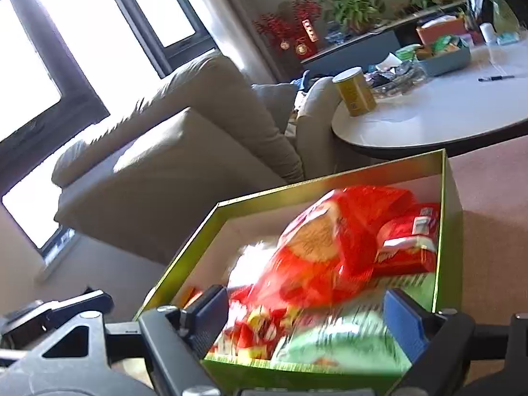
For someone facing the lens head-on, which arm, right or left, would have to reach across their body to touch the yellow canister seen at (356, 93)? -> right
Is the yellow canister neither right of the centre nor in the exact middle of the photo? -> no
